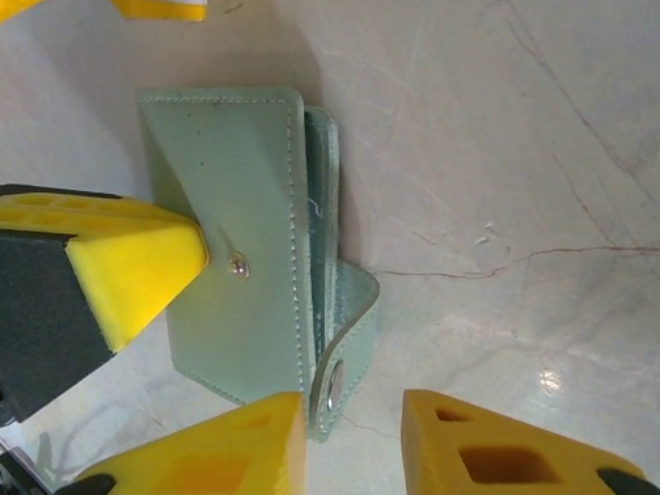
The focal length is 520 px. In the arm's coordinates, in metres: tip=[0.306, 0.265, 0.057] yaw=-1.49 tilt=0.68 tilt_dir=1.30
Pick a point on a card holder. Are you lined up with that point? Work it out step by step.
Card holder: at (275, 318)
Where the gripper would land if it went straight down: (462, 330)
Gap right in the picture ≈ -0.052 m
Gap up in the picture ≈ -0.005 m (measured parallel to the ground, though from here the point appears above the landing spot)
Picture right, in the arm's axes = (cos(yaw), sin(yaw)) = (cos(-1.49), sin(-1.49)) = (0.081, -0.997)
Picture up, in the arm's axes = (-sin(yaw), cos(yaw)) = (0.997, 0.081)
Move = gap right × picture right + gap up × picture up = -0.052 × (0.081, -0.997) + (-0.005) × (0.997, 0.081) = (-0.009, 0.051) m
New position = tip + move = (0.306, 0.265) + (-0.009, 0.051) = (0.297, 0.316) m
Distance to move = √((-0.009)² + 0.051²) = 0.052 m
Lined up (within 0.02 m)? 0.052 ≥ 0.02, so no
